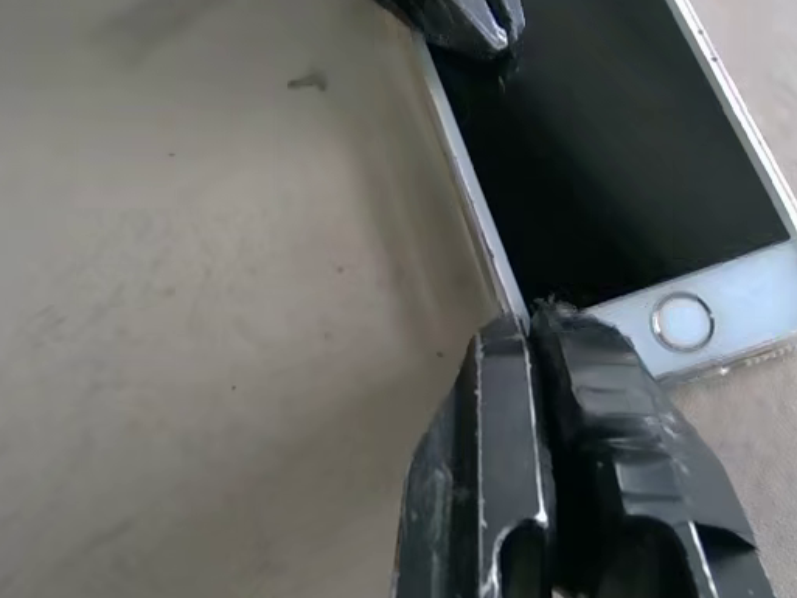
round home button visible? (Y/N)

Y

